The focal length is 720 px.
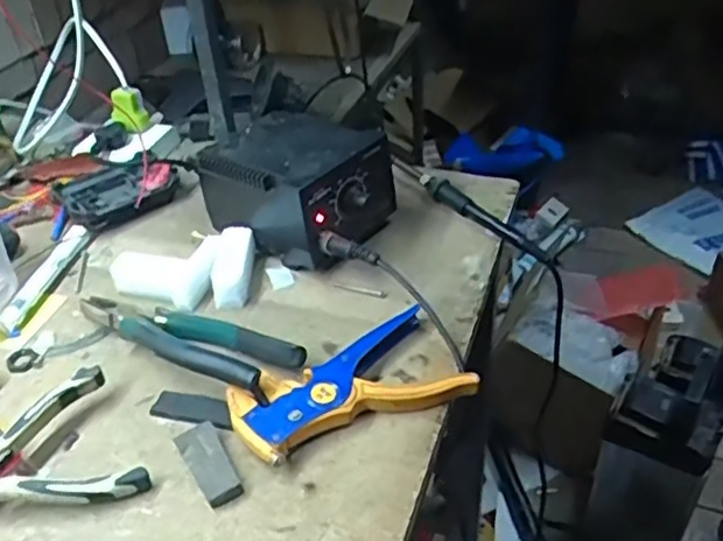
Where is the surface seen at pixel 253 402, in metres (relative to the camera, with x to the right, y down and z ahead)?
(-0.074, 0.091, 0.491)

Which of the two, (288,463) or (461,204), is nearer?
(288,463)

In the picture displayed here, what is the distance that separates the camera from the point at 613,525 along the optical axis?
3.860ft

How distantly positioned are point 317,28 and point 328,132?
0.668m

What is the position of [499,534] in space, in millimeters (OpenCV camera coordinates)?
(232, 443, 1204)

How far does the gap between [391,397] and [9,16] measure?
0.921 meters

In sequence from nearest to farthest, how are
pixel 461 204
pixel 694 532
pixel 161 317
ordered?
1. pixel 161 317
2. pixel 461 204
3. pixel 694 532

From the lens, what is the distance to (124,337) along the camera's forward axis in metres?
0.560

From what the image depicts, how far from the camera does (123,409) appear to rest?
523 mm

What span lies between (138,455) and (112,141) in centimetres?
40.9

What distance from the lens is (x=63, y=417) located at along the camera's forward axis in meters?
0.519

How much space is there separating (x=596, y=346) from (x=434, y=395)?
87.7 cm

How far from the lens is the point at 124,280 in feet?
2.016

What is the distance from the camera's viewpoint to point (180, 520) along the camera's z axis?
0.446m

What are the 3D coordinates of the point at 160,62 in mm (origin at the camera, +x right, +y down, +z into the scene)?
(-394, -408, 1406)

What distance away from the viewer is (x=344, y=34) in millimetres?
1057

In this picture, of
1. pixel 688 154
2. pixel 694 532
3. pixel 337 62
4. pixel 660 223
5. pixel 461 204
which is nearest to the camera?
pixel 461 204

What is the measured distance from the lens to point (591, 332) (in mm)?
1300

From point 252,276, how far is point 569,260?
133.2 cm

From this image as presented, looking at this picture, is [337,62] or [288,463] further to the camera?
[337,62]

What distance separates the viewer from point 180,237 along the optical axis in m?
0.685

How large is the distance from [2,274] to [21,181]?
212mm

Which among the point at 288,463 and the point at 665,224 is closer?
the point at 288,463
